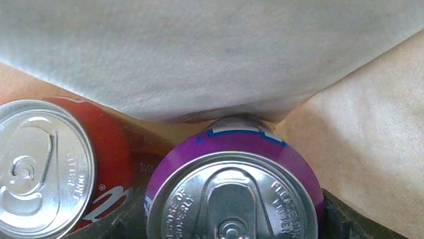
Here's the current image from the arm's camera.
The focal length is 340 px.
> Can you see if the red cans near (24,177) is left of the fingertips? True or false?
True
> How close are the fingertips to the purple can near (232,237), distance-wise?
1.2 in
